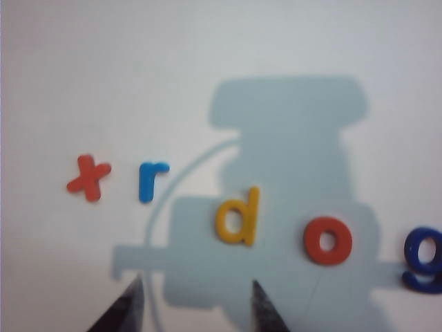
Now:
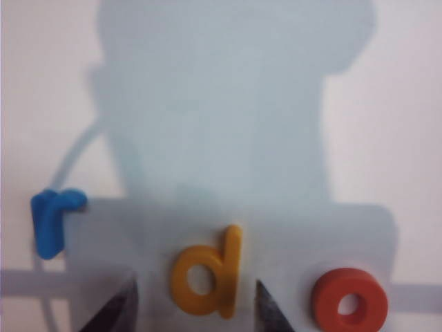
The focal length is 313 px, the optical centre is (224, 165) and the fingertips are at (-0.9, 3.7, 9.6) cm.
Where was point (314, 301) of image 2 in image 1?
[305, 236]
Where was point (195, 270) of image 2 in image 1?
[231, 214]
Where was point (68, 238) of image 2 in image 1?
[156, 192]
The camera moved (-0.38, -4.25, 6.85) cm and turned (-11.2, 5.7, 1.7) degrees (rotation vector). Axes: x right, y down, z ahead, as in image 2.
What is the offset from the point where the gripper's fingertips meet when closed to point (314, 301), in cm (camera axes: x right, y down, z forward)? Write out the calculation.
Match in image 1: (305, 236)
Lens distortion: small
Corrected for the turn = (305, 236) rotated by (11.2, -5.7, -1.7) degrees = (272, 171)
Parallax in y = 171 - 301 = -130 px
Pixels from centre = 171 - 165 = 6 px
Depth = (focal length × move down - pixels from centre × move ahead) / parallax = (313 × (-4.25) - 6 × 6.85) / (-130) = (-1330.25 - 41.1) / (-130) = -1371.35 / (-130) = 10.5 cm
Right of the camera = (x - centre x) × depth / focal length = (314 - 224) × 10.5 / 313 = 3.0 cm
Down from the camera = (y - centre y) × depth / focal length = (301 - 165) × 10.5 / 313 = 4.6 cm
From the fingertips = (right, down, depth) - fingertips = (3.0, 4.6, 10.5) - (-0.9, 3.7, 9.6) = (3.9, 0.9, 0.9) cm
Between the fingers? maybe
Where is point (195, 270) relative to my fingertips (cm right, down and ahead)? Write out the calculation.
Match in image 1: (231, 214)
Lens distortion: small
Corrected for the turn = (231, 214) rotated by (11.2, -5.7, -1.7) degrees = (200, 153)
Parallax in y = 153 - 270 = -117 px
Pixels from centre = 153 - 165 = -12 px
Depth = (focal length × move down - pixels from centre × move ahead) / parallax = (313 × (-4.25) - (-12) × 6.85) / (-117) = (-1330.25 - (-82.2)) / (-117) = -1248.05 / (-117) = 10.7 cm
Right of the camera = (x - centre x) × depth / focal length = (195 - 224) × 10.7 / 313 = -1.0 cm
Down from the camera = (y - centre y) × depth / focal length = (270 - 165) × 10.7 / 313 = 3.6 cm
From the fingertips = (right, down, depth) - fingertips = (-1.0, 3.6, 10.7) - (-0.9, 3.7, 9.6) = (-0.1, -0.1, 1.1) cm
Between the fingers? maybe
